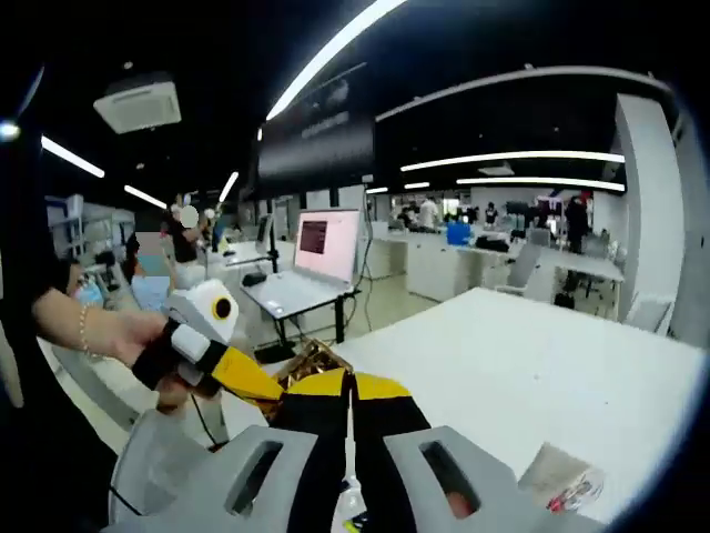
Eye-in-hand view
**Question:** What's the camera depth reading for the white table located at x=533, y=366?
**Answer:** Around 43.0cm

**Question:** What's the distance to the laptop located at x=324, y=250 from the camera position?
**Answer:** Around 79.0cm

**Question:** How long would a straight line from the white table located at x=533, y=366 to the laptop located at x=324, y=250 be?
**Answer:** Around 73.4cm

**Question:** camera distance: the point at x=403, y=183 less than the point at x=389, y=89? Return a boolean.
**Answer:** False

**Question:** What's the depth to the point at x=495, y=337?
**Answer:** Around 61.0cm

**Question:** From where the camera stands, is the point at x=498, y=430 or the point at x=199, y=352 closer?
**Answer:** The point at x=199, y=352

